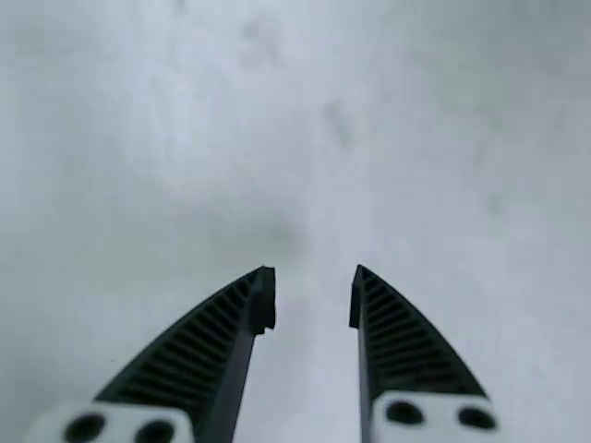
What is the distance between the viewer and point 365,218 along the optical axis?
0.508ft

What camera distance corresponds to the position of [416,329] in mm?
98

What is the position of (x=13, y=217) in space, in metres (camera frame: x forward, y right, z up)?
(0.168, -0.114, 0.001)

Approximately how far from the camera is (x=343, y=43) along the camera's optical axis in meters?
0.153

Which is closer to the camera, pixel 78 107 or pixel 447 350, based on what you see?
pixel 447 350

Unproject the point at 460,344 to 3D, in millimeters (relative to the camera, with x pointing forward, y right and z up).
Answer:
(154, 60, -45)

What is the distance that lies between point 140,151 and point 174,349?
92 mm

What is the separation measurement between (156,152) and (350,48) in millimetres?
83

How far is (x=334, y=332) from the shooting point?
0.158 metres

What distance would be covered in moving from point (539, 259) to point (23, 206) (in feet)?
0.649

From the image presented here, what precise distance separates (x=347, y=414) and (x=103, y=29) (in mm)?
175

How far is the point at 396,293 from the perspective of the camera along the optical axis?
0.112m

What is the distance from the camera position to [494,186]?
15.0 cm

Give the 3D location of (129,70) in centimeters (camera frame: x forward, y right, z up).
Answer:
(16.1, -6.4, 5.8)

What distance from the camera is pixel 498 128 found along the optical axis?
149mm

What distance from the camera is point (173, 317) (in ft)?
0.537

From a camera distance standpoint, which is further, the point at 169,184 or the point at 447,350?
the point at 169,184

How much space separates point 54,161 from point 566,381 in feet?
0.688

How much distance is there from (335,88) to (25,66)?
0.402 ft

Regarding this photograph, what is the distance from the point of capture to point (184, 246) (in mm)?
162
